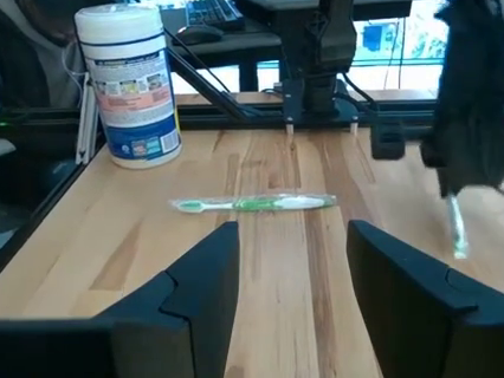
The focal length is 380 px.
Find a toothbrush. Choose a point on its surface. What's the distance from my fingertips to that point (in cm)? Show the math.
Where the fingertips would meet: at (300, 233), depth ≈ 10.9 cm
Toothbrush: at (270, 203), depth ≈ 46.8 cm
Forward = object depth - fingertip depth = 46.8 - 10.9 = 35.9 cm
Right of the fingertips ≈ -0.1 cm
Down from the fingertips ≈ 2.5 cm
Distance = √(forward² + right² + down²) = √(35.9² + (-0.1)² + 2.5²) = 36.0 cm
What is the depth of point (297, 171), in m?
0.535
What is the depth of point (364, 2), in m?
0.982
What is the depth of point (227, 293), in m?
0.086
